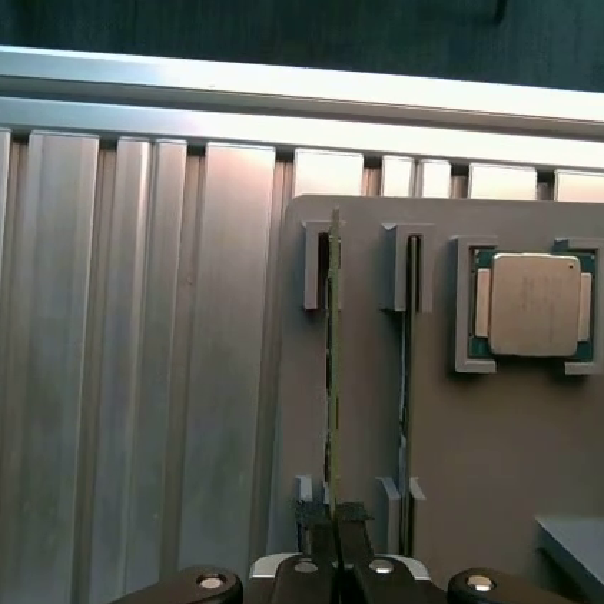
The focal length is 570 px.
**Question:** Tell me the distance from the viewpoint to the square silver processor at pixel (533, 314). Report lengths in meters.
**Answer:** 0.235 m or so.

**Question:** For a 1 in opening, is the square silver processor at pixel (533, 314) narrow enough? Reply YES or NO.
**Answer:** NO

